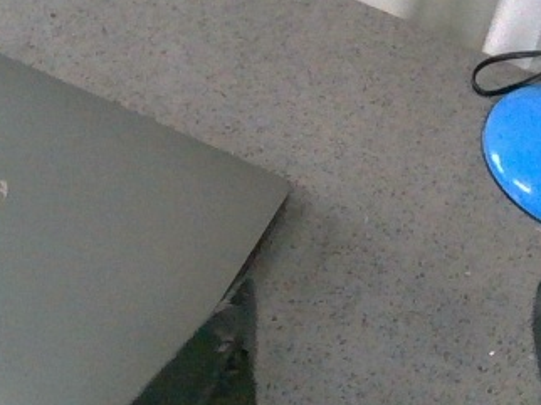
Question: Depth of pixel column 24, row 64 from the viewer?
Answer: about 475 mm

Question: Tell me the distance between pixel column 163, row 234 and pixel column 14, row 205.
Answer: about 88 mm

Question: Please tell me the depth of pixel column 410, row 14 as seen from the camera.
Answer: about 553 mm

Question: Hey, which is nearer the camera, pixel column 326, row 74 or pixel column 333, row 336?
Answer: pixel column 333, row 336

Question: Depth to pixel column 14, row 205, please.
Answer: about 402 mm

